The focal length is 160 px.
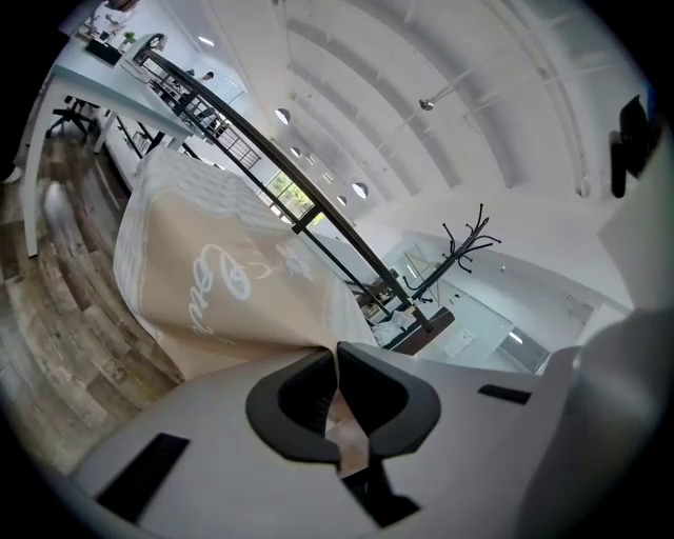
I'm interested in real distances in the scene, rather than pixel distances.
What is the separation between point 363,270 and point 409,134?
318.3 cm

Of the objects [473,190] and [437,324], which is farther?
[473,190]

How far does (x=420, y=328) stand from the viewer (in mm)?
1503

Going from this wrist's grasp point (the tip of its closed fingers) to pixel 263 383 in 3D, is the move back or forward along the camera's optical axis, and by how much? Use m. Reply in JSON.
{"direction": "back", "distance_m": 0.054}

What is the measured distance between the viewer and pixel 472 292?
10.354 ft

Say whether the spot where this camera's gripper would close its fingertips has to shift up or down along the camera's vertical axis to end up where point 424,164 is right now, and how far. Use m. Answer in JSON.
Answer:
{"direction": "up", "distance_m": 2.485}

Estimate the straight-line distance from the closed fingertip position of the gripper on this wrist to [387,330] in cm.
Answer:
78.1

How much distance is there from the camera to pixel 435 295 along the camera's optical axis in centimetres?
94.0

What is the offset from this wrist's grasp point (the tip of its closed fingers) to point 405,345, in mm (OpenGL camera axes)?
(737, -790, -1417)

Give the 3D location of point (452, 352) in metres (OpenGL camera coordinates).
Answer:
(2.408, -1.768, -2.651)

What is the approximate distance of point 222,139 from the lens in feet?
13.106

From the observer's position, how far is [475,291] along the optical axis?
3077 millimetres

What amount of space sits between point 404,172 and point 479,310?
3.913 meters

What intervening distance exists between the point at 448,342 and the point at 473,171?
3612 millimetres

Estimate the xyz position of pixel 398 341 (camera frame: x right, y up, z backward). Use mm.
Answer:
(623, -747, -1454)

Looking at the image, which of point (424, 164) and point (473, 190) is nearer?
point (473, 190)

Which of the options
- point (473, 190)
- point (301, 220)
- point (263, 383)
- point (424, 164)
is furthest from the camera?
point (424, 164)

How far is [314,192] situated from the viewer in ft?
2.957

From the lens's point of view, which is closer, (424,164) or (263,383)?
(263,383)

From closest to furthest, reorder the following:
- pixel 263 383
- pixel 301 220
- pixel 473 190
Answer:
pixel 263 383, pixel 301 220, pixel 473 190

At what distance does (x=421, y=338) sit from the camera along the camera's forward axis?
149.2 centimetres

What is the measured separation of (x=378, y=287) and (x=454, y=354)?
2.183 m

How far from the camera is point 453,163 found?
252.6 cm

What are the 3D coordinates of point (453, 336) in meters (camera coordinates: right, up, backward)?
(2.558, -1.515, -2.868)

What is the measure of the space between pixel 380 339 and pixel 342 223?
2.348ft

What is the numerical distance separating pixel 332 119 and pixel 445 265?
5208mm

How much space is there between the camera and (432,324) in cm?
147.1
